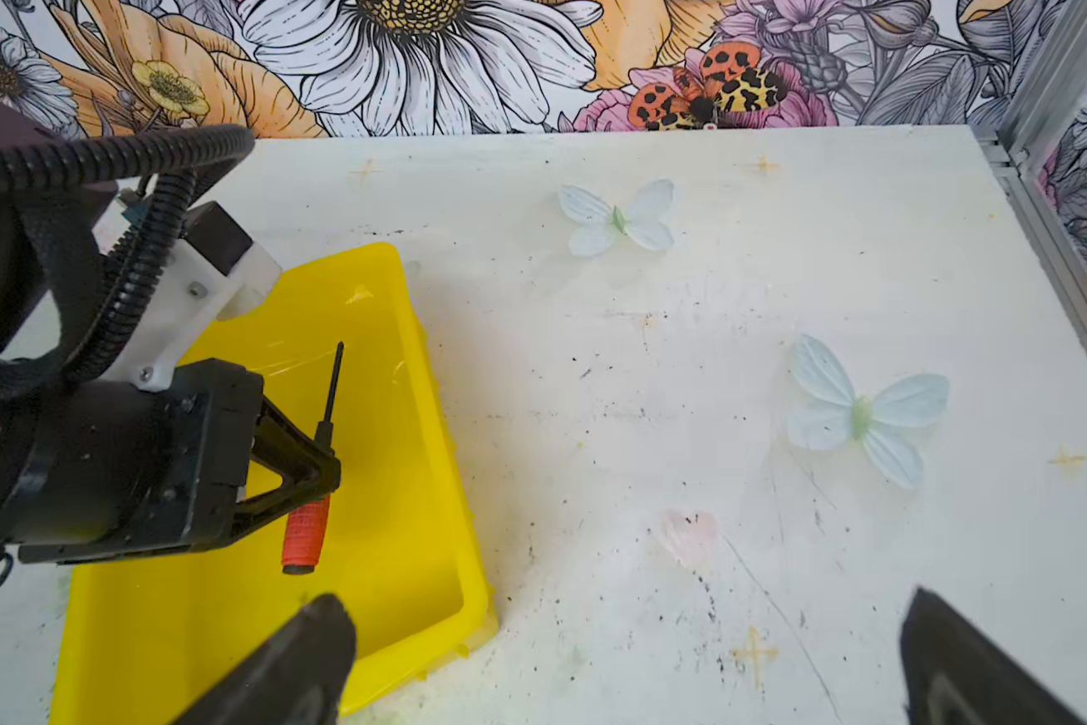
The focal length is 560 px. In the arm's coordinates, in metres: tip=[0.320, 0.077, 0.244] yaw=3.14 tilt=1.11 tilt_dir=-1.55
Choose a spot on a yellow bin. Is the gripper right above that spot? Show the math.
Yellow bin: at (169, 619)
Where the gripper would land: (642, 705)
Gap right in the image ≈ -0.254 m
Gap up in the image ≈ 0.039 m
Image right, in the arm's axes = (cos(yaw), sin(yaw)) = (cos(3.14), sin(3.14)) = (-1.000, 0.002)
Image up, in the arm's axes = (-sin(yaw), cos(yaw)) = (-0.002, -1.000)
Move = gap right × image right + gap up × image up = -0.254 × (-1.000, 0.002) + 0.039 × (-0.002, -1.000) = (0.254, -0.040) m
Target = tip + move = (0.320, 0.077) + (0.254, -0.040) = (0.574, 0.037) m
Length of the move = √(0.254² + (-0.040)²) = 0.257 m
Lined up (within 0.02 m)? 0.257 ≥ 0.02, so no
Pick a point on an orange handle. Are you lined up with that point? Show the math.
Orange handle: at (308, 519)
Where the gripper would land: (642, 705)
Gap right in the image ≈ -0.166 m
Gap up in the image ≈ 0.074 m
Image right, in the arm's axes = (cos(yaw), sin(yaw)) = (cos(3.14), sin(3.14)) = (-1.000, 0.002)
Image up, in the arm's axes = (-sin(yaw), cos(yaw)) = (-0.002, -1.000)
Move = gap right × image right + gap up × image up = -0.166 × (-1.000, 0.002) + 0.074 × (-0.002, -1.000) = (0.166, -0.074) m
Target = tip + move = (0.320, 0.077) + (0.166, -0.074) = (0.486, 0.003) m
Length of the move = √(0.166² + (-0.074)²) = 0.182 m
Lined up (within 0.02 m)? 0.182 ≥ 0.02, so no
